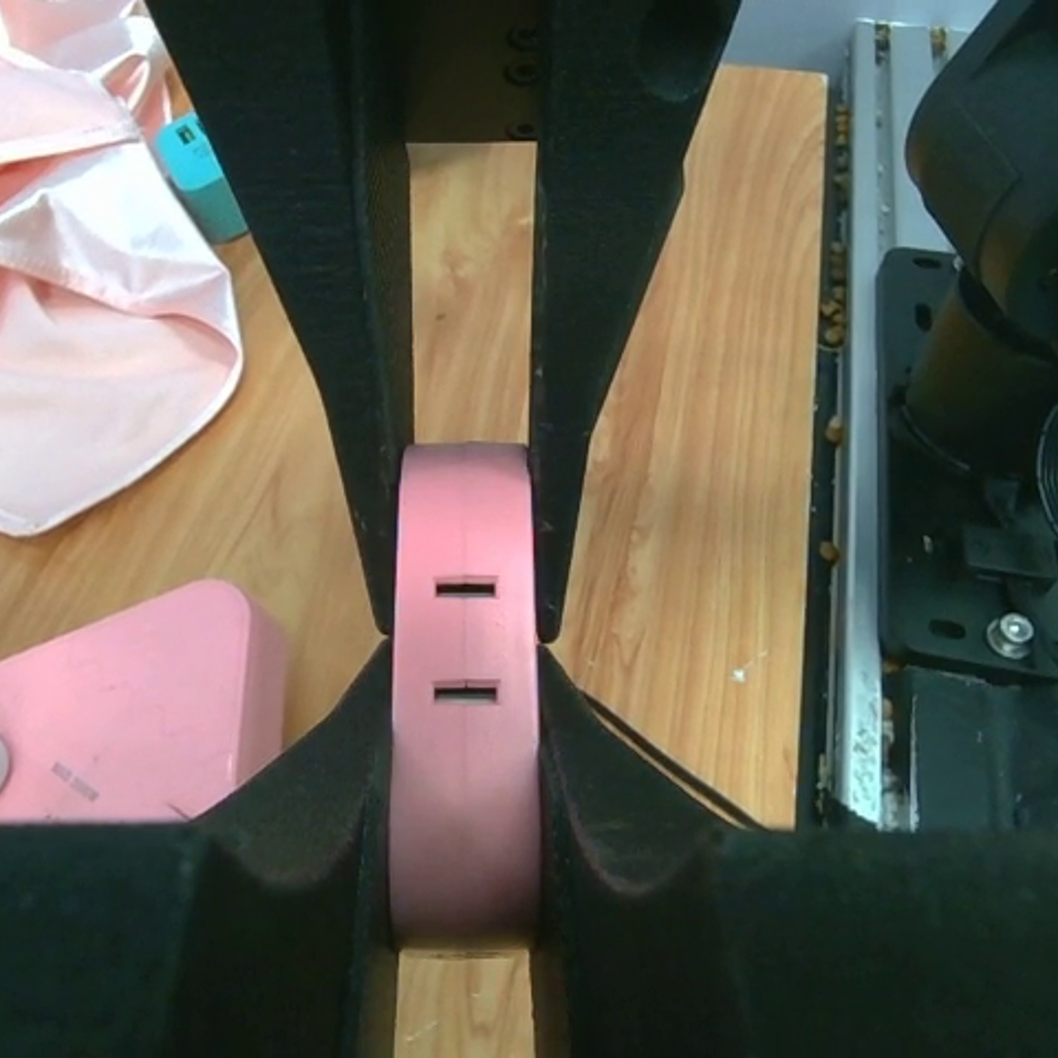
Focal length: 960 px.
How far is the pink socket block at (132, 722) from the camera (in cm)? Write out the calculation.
Actual size ≈ 7.4 cm
Edges: (9, 773), (285, 661)
Apparent size = √((285 - 9)² + (773 - 661)²) = 298 px
Depth = focal length × actual size / apparent size = 960 × 7.4 / 298 = 23.8 cm
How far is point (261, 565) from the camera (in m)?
0.322
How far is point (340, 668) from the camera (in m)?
0.298
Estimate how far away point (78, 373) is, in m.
0.370
